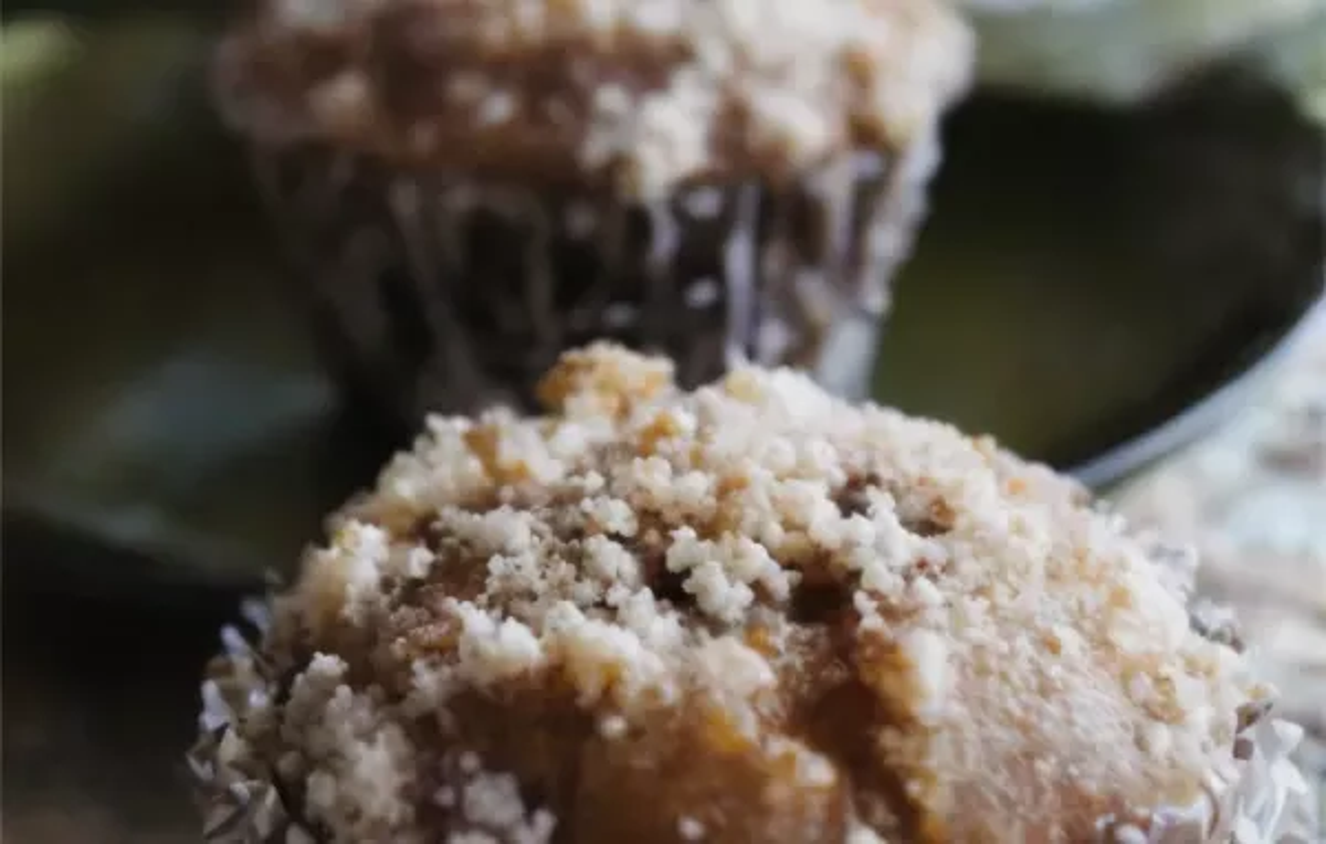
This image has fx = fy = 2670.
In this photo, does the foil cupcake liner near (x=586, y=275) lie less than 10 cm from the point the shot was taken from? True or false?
False
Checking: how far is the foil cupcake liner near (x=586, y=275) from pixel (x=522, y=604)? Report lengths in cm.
Around 8.5 cm
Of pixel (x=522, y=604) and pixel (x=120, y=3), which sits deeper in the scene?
Pixel (x=120, y=3)
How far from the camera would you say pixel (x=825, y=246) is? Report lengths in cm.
Around 26.6 cm
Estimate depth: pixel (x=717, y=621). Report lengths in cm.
Around 17.8 cm
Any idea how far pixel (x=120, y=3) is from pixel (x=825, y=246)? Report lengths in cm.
Around 10.0 cm
